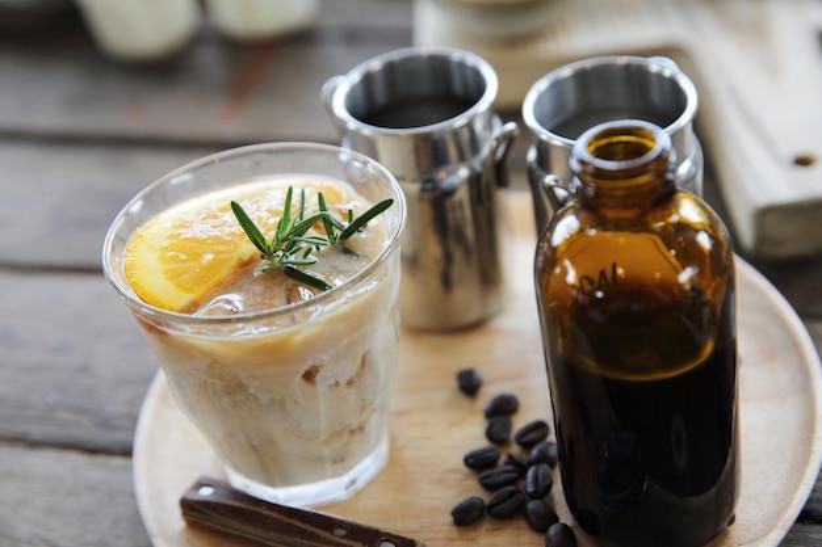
Is the breadth of the rosemary sprig smaller than 1cm? (yes/no) No.
Let me know whether the iced coffee drink exceeds 10cm in width. (yes/no) No.
Before I go further, how long is the iced coffee drink, in centimeters? Digits only. 10
Of the small metal creamer pitcher at (x=435, y=173) and the iced coffee drink, which lies nearer to the camera? iced coffee drink
